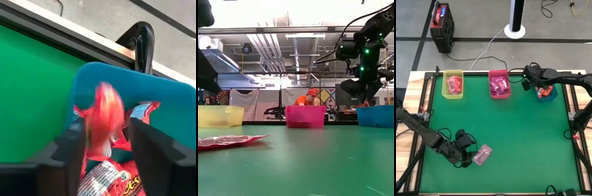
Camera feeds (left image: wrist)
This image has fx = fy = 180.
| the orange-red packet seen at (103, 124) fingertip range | 1.4 cm |
